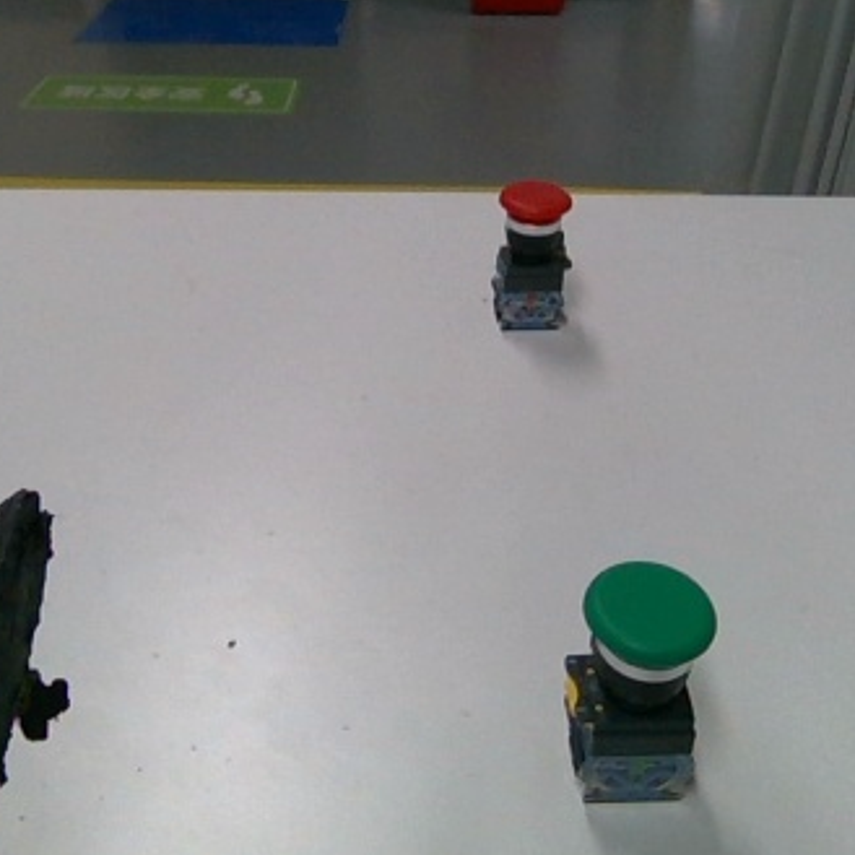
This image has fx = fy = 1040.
Would the green-capped button near x=650, y=612 make it through a 0.6 inches-wide passage? Answer: no
What's the distance from my viewpoint to the green-capped button near x=650, y=612 (inches)? Leave out the unit. Answer: 11.5
